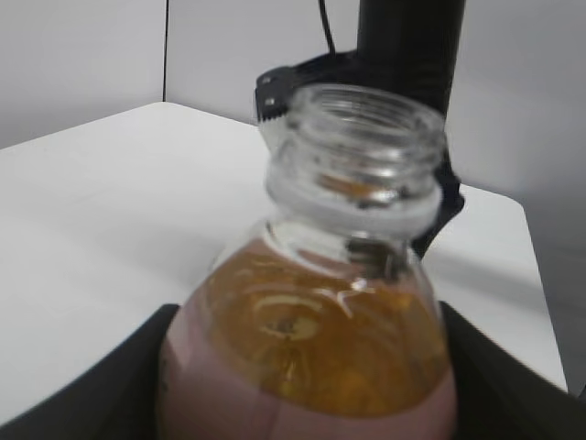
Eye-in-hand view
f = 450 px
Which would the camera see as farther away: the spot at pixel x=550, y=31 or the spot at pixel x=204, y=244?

The spot at pixel x=550, y=31.

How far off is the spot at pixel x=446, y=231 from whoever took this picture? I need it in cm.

47 cm.

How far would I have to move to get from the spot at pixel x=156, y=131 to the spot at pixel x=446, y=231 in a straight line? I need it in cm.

37 cm.

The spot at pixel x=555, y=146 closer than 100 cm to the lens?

Yes.

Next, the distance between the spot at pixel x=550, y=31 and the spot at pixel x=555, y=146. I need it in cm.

14 cm.

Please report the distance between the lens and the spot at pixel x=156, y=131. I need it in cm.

58 cm.

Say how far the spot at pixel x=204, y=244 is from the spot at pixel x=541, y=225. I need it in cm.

46 cm.

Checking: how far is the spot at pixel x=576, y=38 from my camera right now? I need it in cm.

51 cm.

